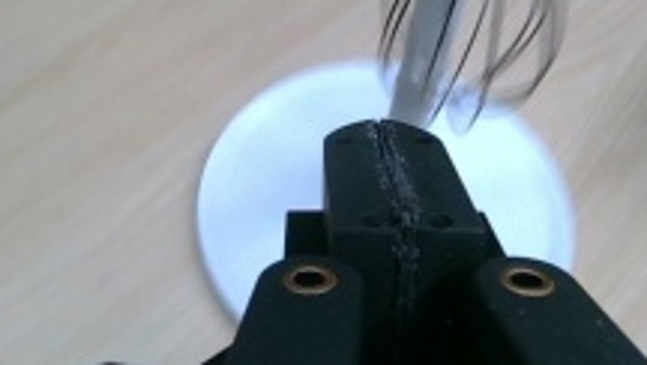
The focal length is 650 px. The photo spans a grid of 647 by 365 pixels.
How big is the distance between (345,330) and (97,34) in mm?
428

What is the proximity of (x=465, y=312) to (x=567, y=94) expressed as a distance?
0.395m

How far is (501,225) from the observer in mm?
362

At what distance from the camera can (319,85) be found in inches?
16.18

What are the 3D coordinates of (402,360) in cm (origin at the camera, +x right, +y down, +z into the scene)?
(1.0, 2.2, 8.4)

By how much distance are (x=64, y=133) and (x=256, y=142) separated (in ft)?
0.394

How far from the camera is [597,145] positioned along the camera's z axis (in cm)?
41.2

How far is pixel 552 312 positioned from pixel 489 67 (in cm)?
39.5

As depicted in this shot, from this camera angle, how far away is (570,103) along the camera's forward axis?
0.432 m

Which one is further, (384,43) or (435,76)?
(384,43)

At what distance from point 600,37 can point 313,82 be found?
8.71 inches

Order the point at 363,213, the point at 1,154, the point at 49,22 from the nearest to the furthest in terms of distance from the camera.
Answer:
the point at 363,213, the point at 1,154, the point at 49,22

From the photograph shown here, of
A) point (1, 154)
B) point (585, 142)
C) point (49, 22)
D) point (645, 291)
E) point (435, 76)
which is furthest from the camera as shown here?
point (49, 22)

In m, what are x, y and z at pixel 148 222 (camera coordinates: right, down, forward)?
(-0.097, 0.022, 0.362)

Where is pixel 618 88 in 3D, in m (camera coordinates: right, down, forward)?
(0.202, -0.065, 0.441)

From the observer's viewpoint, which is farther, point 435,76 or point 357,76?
point 357,76

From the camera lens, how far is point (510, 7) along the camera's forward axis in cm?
48.3

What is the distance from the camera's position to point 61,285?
0.339m

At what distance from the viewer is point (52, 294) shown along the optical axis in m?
0.337

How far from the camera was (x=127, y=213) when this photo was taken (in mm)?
365

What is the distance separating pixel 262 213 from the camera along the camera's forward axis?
1.168 ft

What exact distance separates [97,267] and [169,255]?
0.123ft

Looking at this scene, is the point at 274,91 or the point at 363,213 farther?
the point at 274,91
